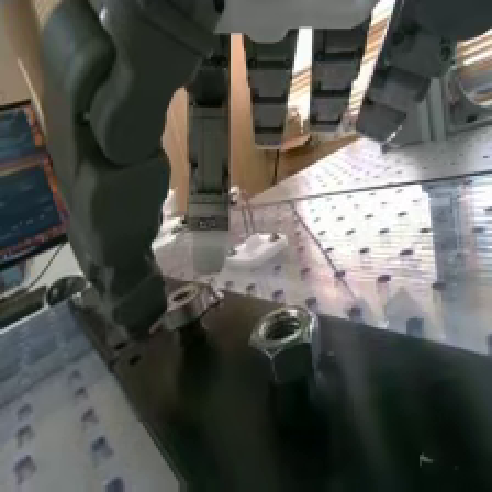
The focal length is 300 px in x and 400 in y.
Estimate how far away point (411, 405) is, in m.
0.076
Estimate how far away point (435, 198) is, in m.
0.210
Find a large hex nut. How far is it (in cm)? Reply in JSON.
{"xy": [295, 350], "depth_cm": 8.0}
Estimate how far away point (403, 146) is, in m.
0.430
